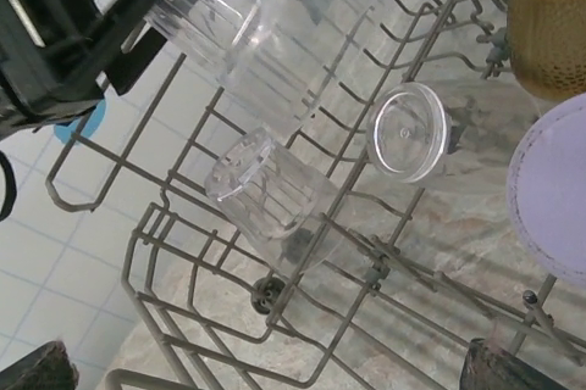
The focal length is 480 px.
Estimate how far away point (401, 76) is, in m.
0.479
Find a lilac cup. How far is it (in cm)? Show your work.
Location: (580, 191)
Edge pixels: (574, 98), (574, 284)
Apparent size = 284 - 98 = 186 px
Real size ≈ 5.7 cm
Distance = focal length * real size / apparent size = 480 * 5.7 / 186 = 14.7 cm
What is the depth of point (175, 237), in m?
0.678
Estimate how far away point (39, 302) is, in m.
0.636
